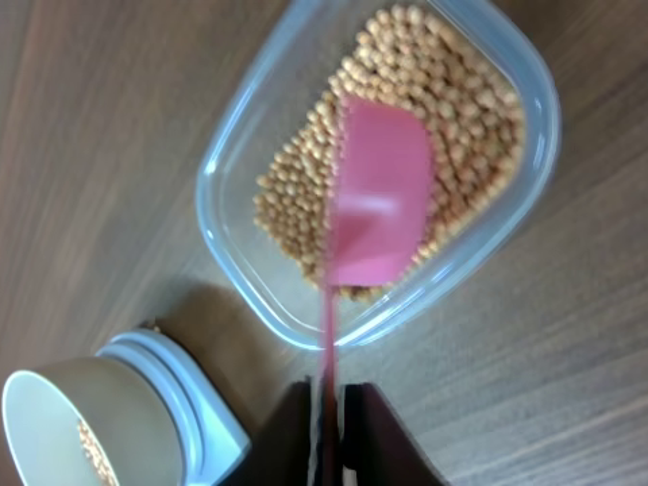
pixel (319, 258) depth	24 centimetres
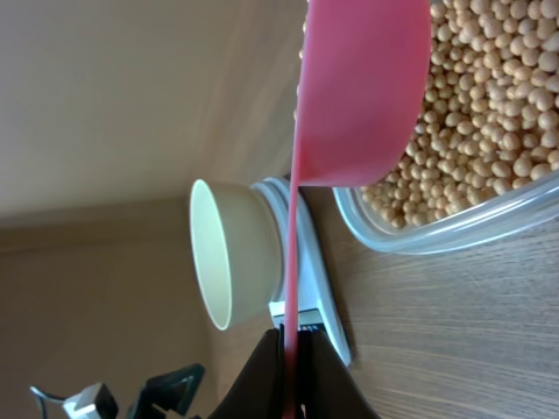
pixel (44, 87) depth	60 centimetres
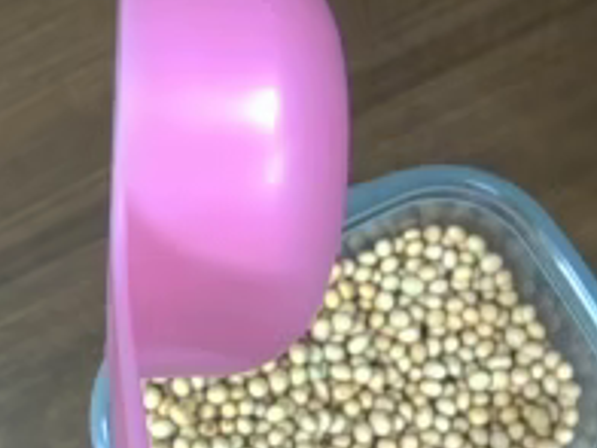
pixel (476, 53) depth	41 centimetres
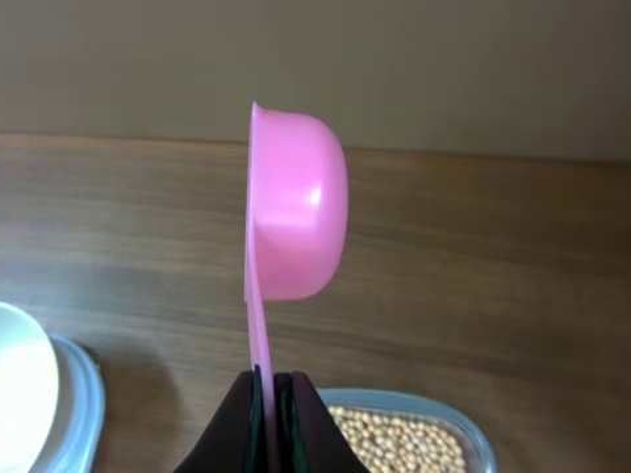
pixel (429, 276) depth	45 centimetres
